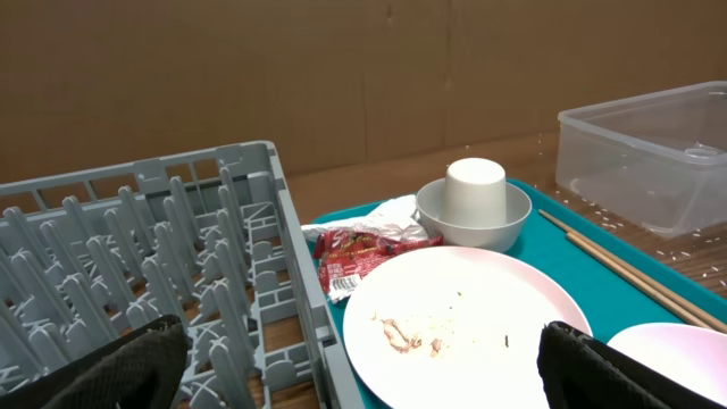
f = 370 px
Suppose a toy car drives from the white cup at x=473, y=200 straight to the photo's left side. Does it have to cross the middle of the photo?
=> yes
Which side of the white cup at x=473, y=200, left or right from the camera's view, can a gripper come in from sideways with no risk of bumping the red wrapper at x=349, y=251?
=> right
